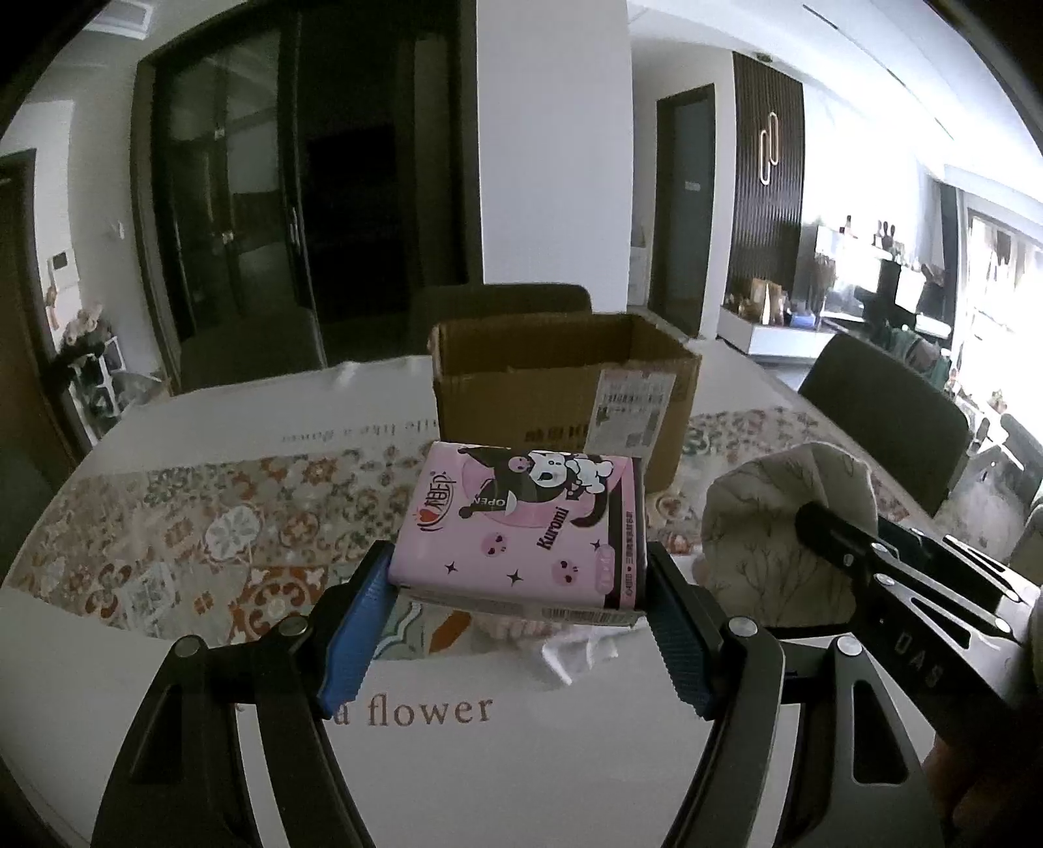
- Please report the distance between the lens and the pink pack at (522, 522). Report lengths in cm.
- 10.9cm from the camera.
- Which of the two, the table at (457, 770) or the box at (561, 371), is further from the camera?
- The box, by depth.
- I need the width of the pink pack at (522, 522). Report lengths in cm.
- Roughly 6.7cm.
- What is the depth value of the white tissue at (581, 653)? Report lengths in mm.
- About 264mm from the camera.
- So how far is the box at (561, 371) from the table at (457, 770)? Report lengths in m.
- It comes to 0.299m.
